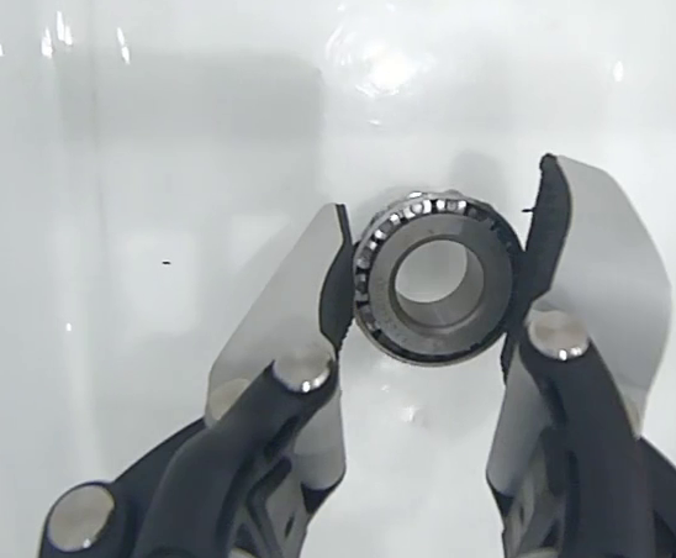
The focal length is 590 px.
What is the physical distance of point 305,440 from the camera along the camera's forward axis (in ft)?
0.292

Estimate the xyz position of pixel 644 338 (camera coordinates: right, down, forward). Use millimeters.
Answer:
(50, 10, 92)

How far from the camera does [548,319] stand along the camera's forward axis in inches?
3.53

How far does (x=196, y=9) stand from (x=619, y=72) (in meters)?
0.100

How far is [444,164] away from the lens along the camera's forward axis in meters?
0.138

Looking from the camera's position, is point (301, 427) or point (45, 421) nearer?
point (301, 427)

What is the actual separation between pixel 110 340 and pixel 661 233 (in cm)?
14.0

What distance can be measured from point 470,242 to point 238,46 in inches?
2.63

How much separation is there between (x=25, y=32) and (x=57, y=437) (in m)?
0.095

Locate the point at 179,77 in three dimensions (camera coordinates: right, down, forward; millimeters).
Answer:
(-35, -45, 131)

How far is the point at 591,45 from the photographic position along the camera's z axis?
0.130 m

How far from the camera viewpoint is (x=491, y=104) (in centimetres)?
13.4

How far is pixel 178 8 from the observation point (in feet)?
0.413

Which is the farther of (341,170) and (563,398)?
(341,170)

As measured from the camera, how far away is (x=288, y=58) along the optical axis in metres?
0.130

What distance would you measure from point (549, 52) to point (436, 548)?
0.452 feet

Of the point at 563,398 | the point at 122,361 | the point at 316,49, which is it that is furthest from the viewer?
the point at 122,361

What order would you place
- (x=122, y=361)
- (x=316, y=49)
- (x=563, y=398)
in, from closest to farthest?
1. (x=563, y=398)
2. (x=316, y=49)
3. (x=122, y=361)

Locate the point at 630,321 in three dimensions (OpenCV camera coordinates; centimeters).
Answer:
(4.8, 0.7, 9.3)

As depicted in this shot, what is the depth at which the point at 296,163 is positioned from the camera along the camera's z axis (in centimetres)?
13.7

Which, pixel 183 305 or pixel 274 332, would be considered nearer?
pixel 274 332

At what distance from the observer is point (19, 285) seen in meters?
0.144
